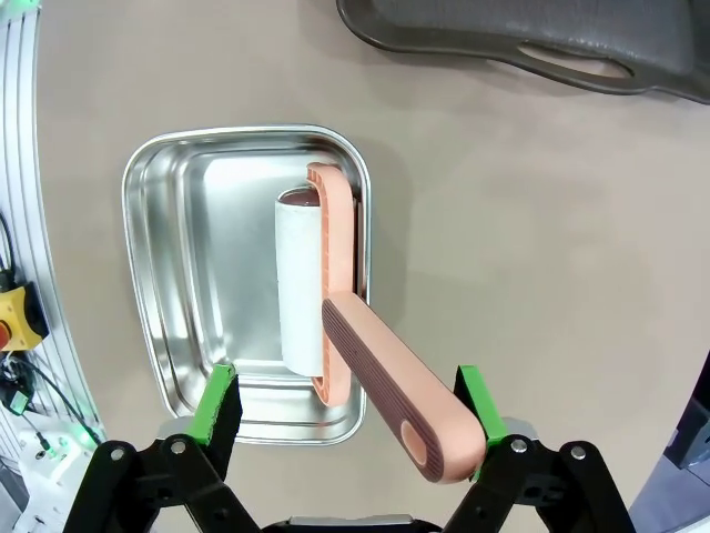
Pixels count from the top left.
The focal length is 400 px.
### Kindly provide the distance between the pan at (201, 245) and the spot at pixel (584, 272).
26.3 centimeters

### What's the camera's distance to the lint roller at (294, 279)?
20.9 centimeters

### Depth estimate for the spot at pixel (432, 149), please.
22.8 centimeters

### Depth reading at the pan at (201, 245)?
24.7 centimeters

